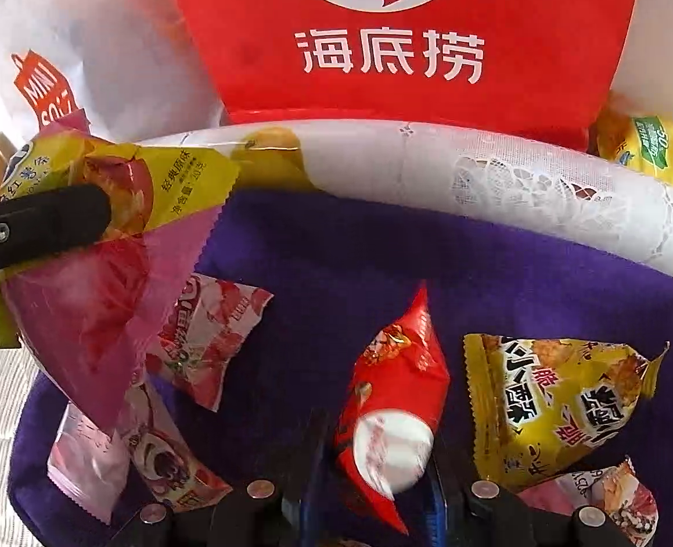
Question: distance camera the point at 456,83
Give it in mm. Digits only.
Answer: 151

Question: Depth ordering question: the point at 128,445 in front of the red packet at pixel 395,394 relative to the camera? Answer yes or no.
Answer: No.

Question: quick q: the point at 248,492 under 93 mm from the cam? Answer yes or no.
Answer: Yes.

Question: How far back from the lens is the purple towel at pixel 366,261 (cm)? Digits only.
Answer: 17.4

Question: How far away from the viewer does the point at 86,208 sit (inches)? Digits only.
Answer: 3.6

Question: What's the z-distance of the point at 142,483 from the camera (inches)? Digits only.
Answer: 5.4

